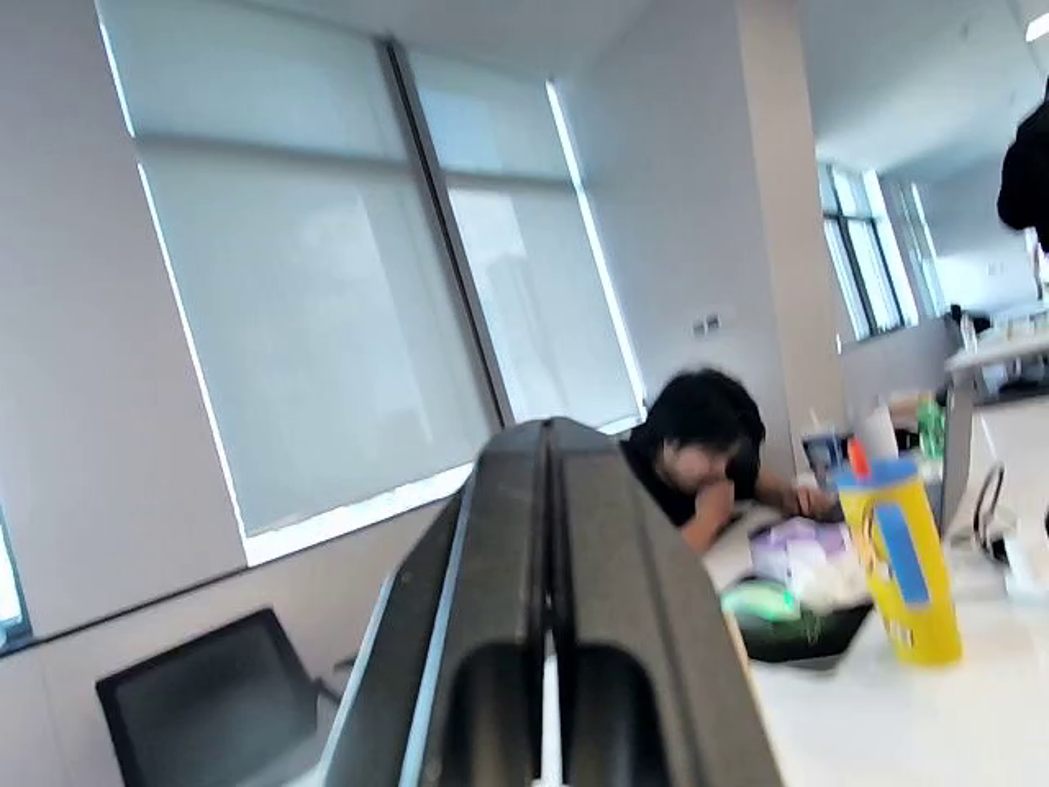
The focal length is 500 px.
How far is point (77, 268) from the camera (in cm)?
126.7
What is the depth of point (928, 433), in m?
1.177
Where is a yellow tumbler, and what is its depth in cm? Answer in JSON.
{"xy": [890, 520], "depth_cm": 52.2}
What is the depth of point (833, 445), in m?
1.165
